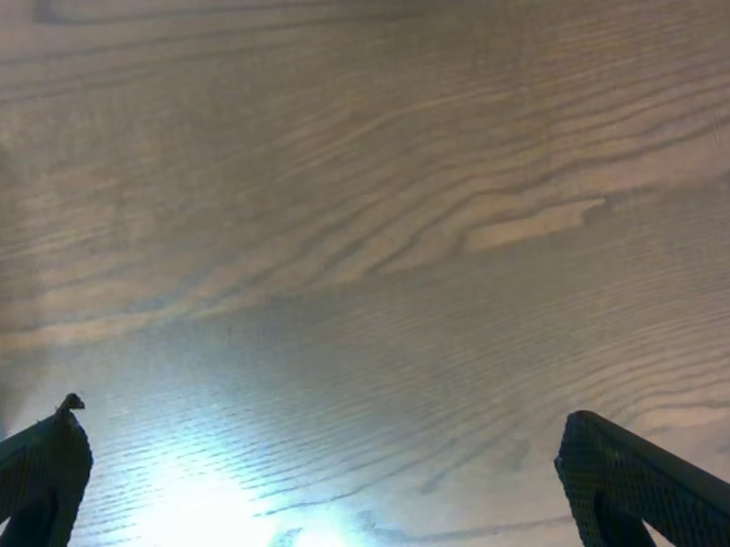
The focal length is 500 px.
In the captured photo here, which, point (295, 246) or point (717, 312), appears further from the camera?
point (717, 312)

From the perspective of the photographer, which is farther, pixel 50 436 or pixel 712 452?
pixel 712 452

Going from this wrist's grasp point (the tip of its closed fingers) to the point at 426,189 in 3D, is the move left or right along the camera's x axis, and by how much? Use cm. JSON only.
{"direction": "right", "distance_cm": 5.7}

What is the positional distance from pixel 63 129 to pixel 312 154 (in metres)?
0.194

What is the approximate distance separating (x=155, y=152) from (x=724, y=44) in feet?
1.519

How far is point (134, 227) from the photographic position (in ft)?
1.205

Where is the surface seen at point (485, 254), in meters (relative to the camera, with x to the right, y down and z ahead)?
(0.095, -0.015, 0.401)

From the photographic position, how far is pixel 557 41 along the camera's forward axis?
0.406 metres

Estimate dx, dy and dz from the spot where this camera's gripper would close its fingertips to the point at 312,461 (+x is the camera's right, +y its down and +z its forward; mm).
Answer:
(-33, 113, 292)

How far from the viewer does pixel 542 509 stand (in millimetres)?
409

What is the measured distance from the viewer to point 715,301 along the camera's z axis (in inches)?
16.71

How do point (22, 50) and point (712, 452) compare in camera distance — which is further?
point (712, 452)

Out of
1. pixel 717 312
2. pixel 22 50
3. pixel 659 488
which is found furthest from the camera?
pixel 717 312

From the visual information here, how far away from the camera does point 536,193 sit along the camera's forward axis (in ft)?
1.330

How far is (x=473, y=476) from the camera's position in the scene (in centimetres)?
40.2

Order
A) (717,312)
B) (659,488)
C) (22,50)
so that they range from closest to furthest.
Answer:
(659,488)
(22,50)
(717,312)

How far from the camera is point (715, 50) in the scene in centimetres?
42.2

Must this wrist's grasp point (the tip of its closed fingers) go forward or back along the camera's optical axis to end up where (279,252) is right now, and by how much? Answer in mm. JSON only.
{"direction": "forward", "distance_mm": 287}

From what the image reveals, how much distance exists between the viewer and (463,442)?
401mm

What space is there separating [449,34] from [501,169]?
11.4cm

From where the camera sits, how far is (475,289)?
40.0 cm

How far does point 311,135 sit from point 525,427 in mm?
287

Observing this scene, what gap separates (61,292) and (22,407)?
95 millimetres

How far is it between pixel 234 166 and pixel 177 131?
0.052 meters

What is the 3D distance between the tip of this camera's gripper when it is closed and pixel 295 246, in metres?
0.297

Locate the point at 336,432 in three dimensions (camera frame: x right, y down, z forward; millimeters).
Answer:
(-23, 125, 389)

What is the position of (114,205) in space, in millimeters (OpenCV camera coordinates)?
(-194, -53, 365)
